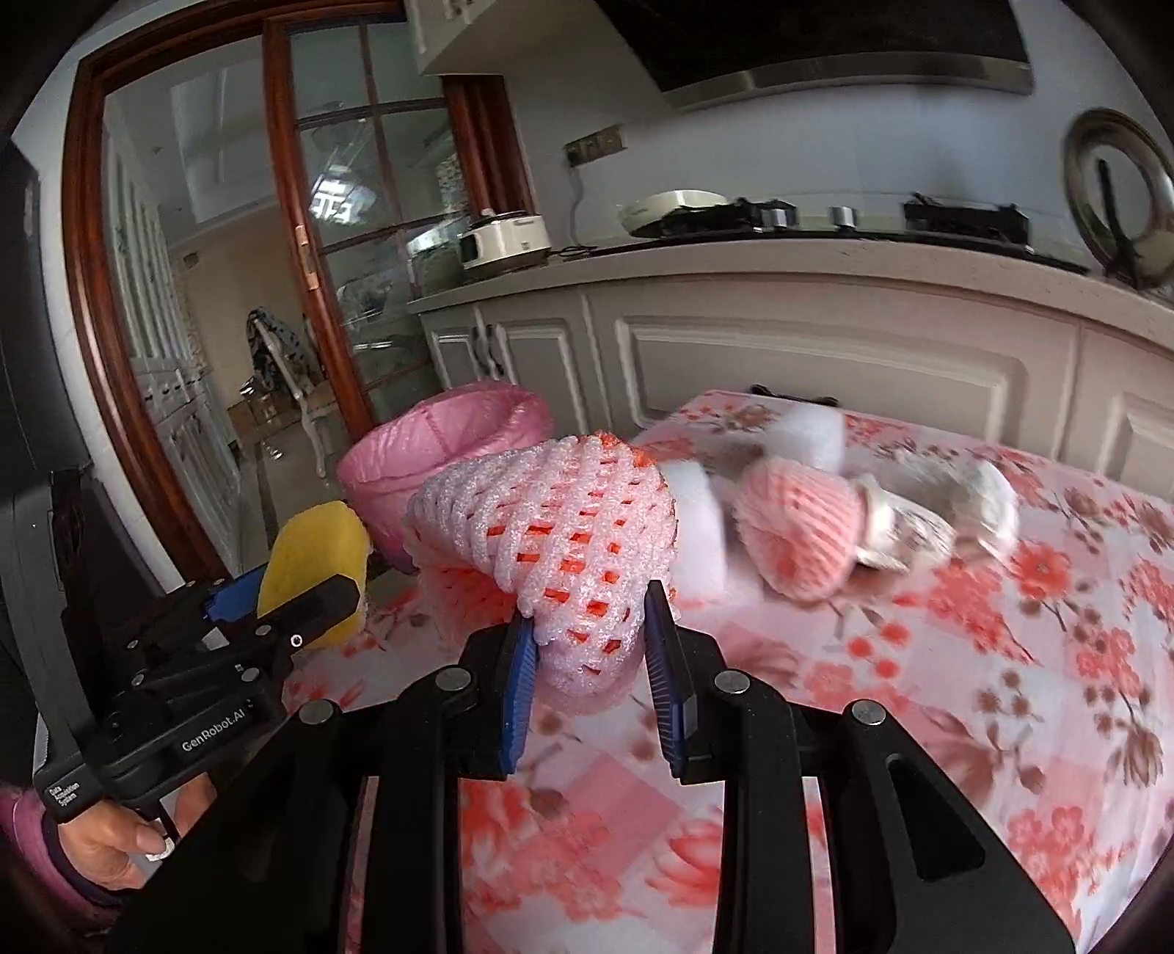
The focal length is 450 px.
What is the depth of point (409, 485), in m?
0.381
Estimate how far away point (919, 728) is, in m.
0.163
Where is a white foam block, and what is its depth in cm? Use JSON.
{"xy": [698, 571], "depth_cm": 27.1}
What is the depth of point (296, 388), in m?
2.195
